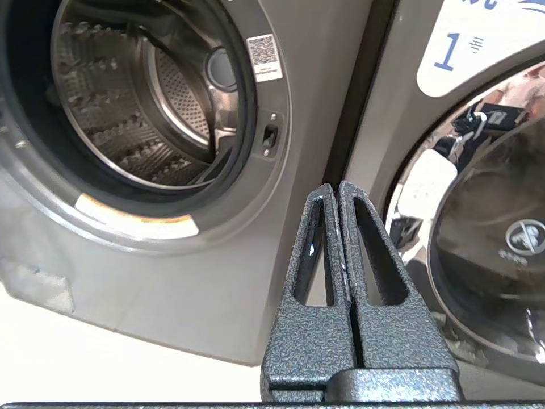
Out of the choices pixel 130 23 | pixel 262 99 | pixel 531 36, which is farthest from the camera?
pixel 130 23

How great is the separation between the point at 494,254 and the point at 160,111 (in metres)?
0.991

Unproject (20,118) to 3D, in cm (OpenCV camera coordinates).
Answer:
(-45.0, -15.5, 70.9)

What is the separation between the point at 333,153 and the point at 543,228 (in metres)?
0.324

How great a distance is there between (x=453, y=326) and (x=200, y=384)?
567 millimetres

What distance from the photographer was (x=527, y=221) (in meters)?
0.488

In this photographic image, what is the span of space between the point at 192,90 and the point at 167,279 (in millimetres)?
614

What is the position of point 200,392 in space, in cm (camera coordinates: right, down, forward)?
(-15.8, 41.5, 83.9)

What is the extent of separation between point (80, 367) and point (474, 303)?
0.819 metres

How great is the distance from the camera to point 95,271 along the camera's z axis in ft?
2.681

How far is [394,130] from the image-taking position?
19.23 inches

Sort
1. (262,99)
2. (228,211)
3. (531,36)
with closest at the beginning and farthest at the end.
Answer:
(531,36) < (262,99) < (228,211)

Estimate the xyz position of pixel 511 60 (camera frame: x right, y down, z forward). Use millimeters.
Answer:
(272, -165, 399)

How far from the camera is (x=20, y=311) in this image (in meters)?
0.946

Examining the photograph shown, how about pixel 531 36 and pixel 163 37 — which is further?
pixel 163 37

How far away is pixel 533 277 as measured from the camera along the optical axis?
525 millimetres

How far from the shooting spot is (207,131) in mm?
1191

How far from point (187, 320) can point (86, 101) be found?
1.832 ft

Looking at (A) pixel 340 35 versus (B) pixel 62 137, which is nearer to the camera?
(A) pixel 340 35

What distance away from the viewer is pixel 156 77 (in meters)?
1.145

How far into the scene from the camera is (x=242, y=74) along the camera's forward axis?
0.570 metres

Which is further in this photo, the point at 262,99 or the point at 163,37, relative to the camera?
the point at 163,37

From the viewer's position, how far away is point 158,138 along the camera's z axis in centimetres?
112.6
